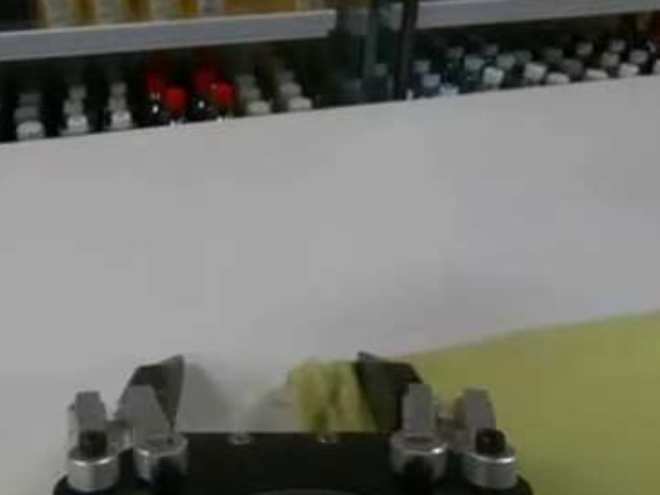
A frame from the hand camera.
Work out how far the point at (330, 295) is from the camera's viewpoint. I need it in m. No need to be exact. 0.27 metres.
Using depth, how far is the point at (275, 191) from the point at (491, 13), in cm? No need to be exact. 79 centimetres.
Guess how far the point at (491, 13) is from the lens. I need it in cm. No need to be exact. 99 centimetres.
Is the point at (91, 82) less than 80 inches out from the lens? Yes.
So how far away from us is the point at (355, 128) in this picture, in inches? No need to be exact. 16 inches.
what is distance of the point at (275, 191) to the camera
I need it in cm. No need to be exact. 34 centimetres.
